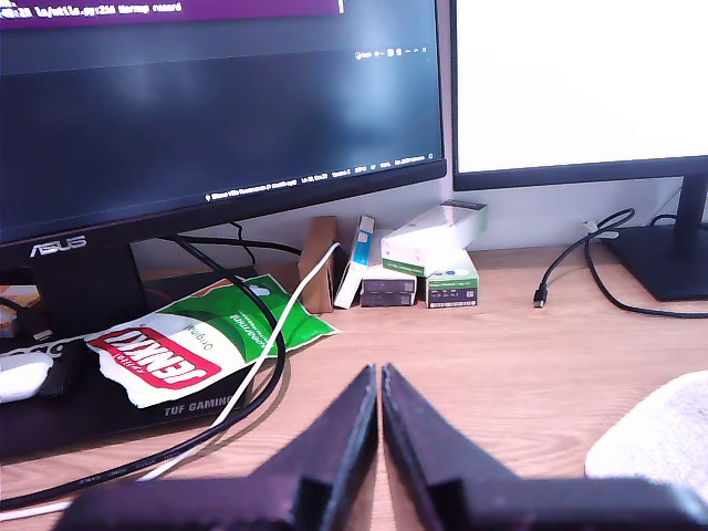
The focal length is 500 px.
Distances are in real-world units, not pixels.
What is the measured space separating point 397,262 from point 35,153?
0.986ft

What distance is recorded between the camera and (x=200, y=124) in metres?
0.353

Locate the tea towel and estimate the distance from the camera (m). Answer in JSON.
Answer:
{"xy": [658, 437], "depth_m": 0.312}

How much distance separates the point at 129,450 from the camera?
0.339 m

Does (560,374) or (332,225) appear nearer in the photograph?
(560,374)

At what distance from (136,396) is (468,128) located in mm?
354

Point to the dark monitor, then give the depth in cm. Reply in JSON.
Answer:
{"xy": [211, 100], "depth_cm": 35.3}

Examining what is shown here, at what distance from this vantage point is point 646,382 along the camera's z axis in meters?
0.362

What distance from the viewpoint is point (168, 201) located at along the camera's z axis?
0.354 m

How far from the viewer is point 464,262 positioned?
0.499 meters

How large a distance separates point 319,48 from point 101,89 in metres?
0.157

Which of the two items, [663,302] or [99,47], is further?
[663,302]

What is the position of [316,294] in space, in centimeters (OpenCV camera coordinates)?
(-4.4, 2.3, 48.8)

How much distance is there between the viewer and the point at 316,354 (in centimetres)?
43.0

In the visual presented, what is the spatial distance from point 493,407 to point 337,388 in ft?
0.379

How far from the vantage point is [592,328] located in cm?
43.3

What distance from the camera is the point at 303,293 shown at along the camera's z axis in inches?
19.25

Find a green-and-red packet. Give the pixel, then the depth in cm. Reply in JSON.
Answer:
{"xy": [194, 337], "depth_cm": 41.8}

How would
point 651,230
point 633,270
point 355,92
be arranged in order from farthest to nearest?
point 651,230
point 633,270
point 355,92

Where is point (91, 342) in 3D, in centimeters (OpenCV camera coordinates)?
(-22.3, 5.8, 41.5)
